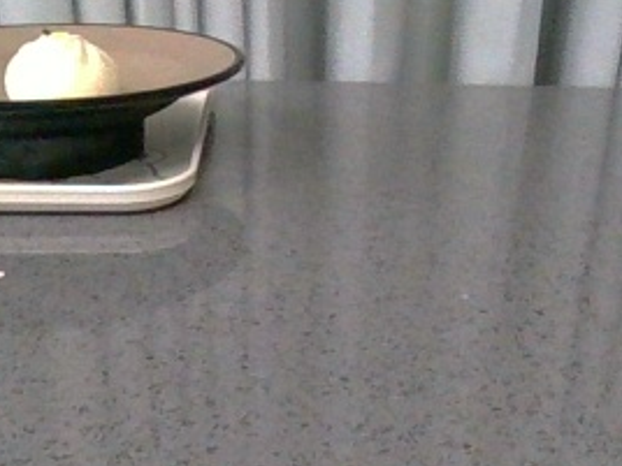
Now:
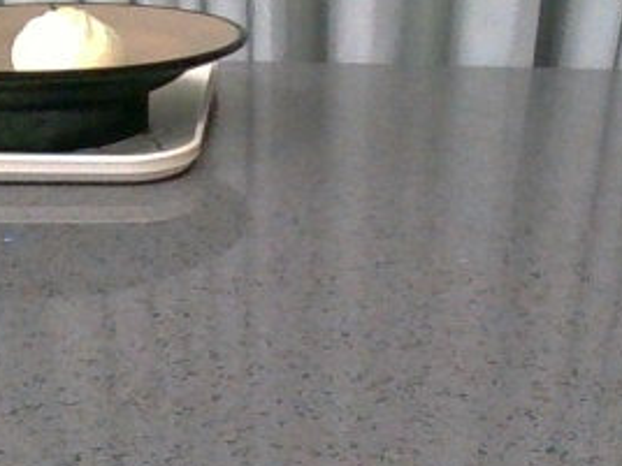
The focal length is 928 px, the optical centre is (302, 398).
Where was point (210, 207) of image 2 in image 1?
[206, 238]
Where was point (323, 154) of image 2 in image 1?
[322, 179]
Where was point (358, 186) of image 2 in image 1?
[357, 214]
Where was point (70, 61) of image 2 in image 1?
[64, 89]
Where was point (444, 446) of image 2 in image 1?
out of view
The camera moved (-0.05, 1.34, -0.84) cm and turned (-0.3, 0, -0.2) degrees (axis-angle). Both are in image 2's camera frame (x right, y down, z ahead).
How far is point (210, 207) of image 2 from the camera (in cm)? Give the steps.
In image 1: (206, 238)
Lens distortion: small
Without the rotation = (206, 238) rotated by (0.3, 0, 0.2) degrees = (206, 233)
Shift in y = 233 - 207 = 26 px
Pixels from centre = 233 - 398 = -165 px
Depth = (focal length * move down - pixels from centre * move ahead) / shift = (928 * 1.34 - (-165) * (-0.84)) / 26 = (1243.52 - 138.6) / 26 = 1104.92 / 26 = 42.5 cm
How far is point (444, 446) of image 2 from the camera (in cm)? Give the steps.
In image 1: out of view, so can't triangulate
Depth ≈ 24.9 cm
